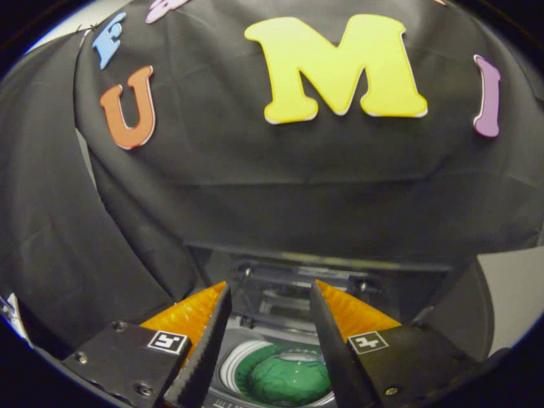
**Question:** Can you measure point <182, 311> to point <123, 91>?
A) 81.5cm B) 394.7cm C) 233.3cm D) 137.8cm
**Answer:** A) 81.5cm

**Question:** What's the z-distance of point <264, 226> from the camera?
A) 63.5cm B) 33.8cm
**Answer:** A) 63.5cm

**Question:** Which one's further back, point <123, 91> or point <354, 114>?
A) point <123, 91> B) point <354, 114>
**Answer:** A) point <123, 91>

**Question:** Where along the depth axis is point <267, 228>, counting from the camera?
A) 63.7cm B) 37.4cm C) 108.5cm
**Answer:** A) 63.7cm

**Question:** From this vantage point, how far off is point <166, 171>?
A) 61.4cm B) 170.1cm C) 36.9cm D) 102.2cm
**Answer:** A) 61.4cm

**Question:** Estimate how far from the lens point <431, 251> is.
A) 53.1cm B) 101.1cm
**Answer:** A) 53.1cm

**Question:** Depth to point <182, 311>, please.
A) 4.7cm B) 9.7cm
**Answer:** B) 9.7cm

